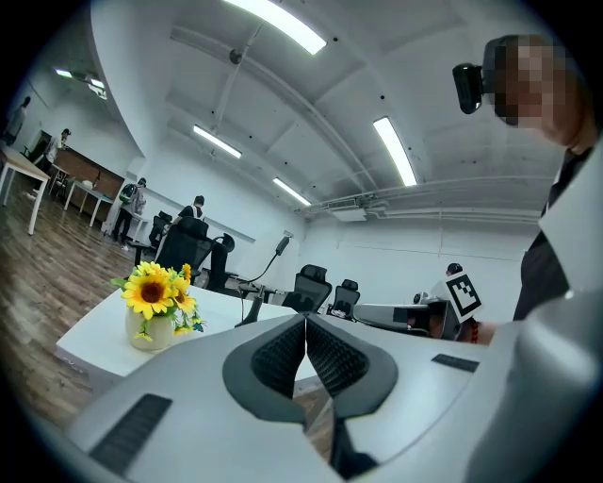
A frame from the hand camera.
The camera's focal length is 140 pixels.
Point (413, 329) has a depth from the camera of 13.7 cm.
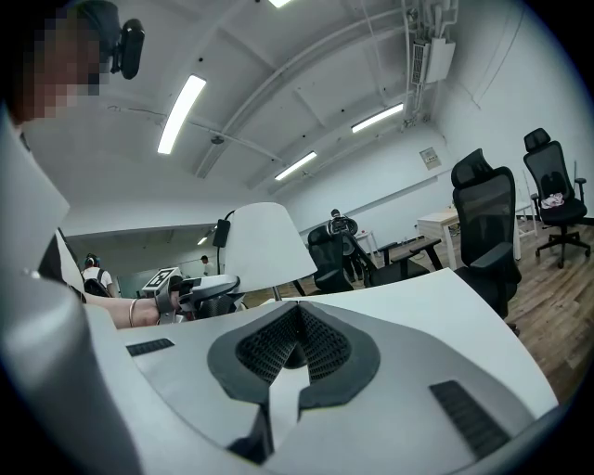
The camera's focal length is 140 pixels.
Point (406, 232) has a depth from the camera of 313.8 cm.
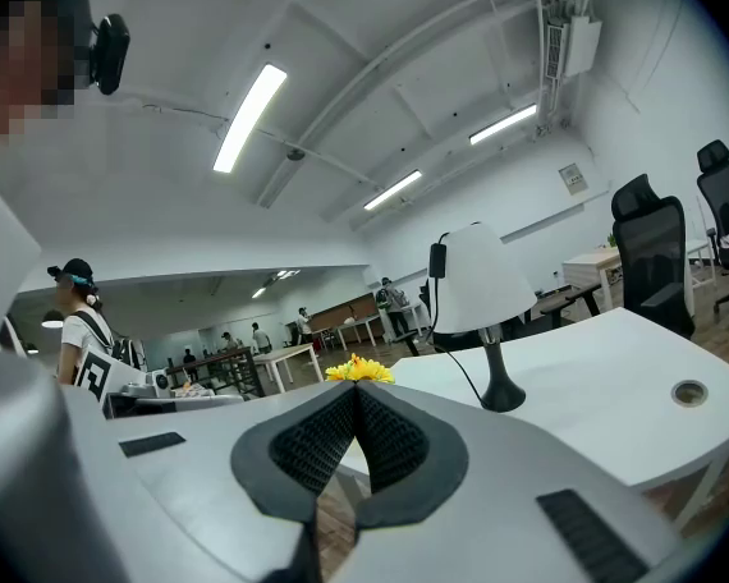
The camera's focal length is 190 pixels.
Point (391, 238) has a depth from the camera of 460.1 cm.
